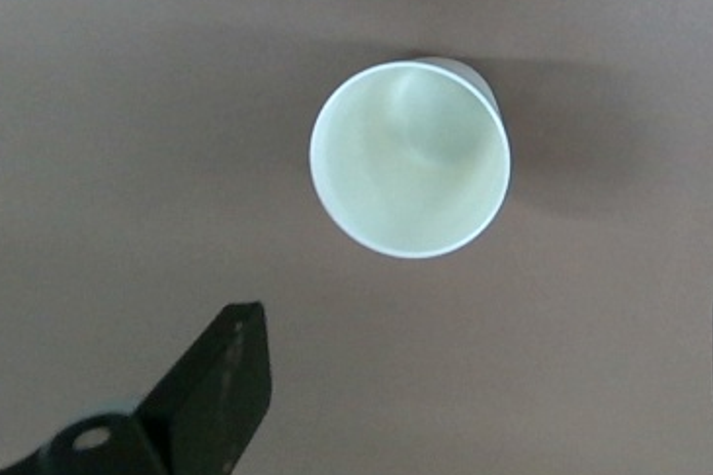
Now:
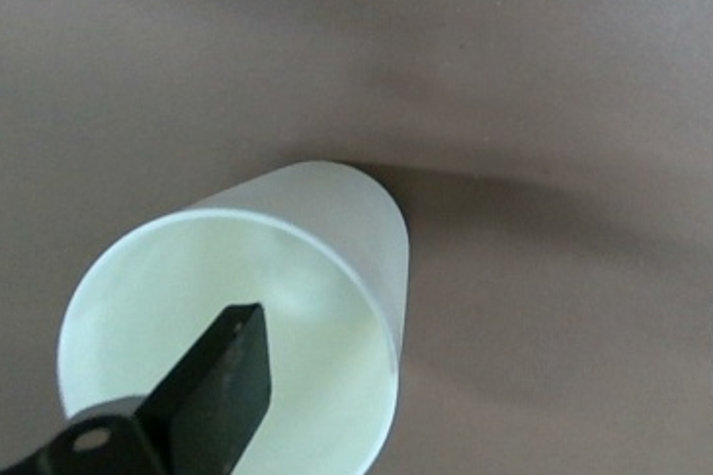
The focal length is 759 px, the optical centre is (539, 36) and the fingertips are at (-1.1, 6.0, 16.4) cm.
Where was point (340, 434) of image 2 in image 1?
[466, 213]
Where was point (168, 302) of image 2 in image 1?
[356, 141]
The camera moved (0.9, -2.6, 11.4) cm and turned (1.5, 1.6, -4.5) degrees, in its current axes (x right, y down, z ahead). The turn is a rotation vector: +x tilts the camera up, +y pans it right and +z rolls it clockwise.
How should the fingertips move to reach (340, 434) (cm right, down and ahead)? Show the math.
Same point in image 1: (466, 213)
Lens distortion: small
With the camera's turn undone = (466, 213) rotated by (-1.5, -1.6, 4.5) degrees = (429, 228)
Parallax in y = 228 - 434 = -206 px
Pixels from centre = 228 - 36 = 192 px
Depth = (focal length × move down - pixels from centre × move ahead) / parallax = (759 × (-2.6) - 192 × 11.4) / (-206) = (-1973.4 - 2188.8) / (-206) = -4162.2 / (-206) = 20.2 cm
Right of the camera = (x - centre x) × depth / focal length = (340 - 539) × 20.2 / 759 = -5.3 cm
Down from the camera = (y - centre y) × depth / focal length = (434 - 36) × 20.2 / 759 = 10.6 cm
From the fingertips = (right, down, depth) - fingertips = (-5.3, 10.6, 20.2) - (-1.1, 6.0, 16.4) = (-4.2, 4.6, 3.8) cm
Is that point where the fingertips would close? no
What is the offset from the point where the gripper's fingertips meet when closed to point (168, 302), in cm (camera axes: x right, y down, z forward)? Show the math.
Same point in image 1: (356, 141)
Lens distortion: small
With the camera's turn undone = (356, 141) rotated by (-1.5, -1.6, 4.5) degrees = (324, 146)
Parallax in x = 324 - 168 = 156 px
Pixels from centre = 324 - 539 = -215 px
Depth = (focal length × move right - pixels from centre × move ahead) / parallax = (759 × 0.9 - (-215) × 11.4) / 156 = (683.1 - (-2451)) / 156 = 3134.1 / 156 = 20.1 cm
Right of the camera = (x - centre x) × depth / focal length = (168 - 539) × 20.1 / 759 = -9.8 cm
Down from the camera = (y - centre y) × depth / focal length = (302 - 36) × 20.1 / 759 = 7.0 cm
From the fingertips = (right, down, depth) - fingertips = (-9.8, 7.0, 20.1) - (-1.1, 6.0, 16.4) = (-8.7, 1.0, 3.7) cm
Is that point where the fingertips would close? no
